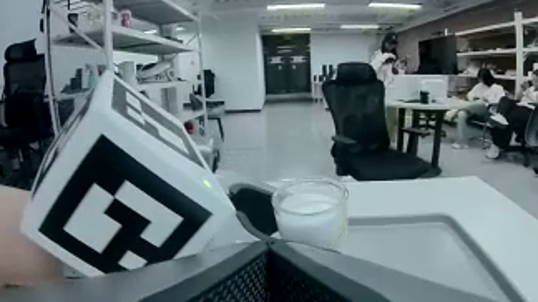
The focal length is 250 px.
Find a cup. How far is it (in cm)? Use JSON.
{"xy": [309, 206], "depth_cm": 17.2}
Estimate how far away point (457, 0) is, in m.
4.286
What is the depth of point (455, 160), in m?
2.499
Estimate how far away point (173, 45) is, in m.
2.270
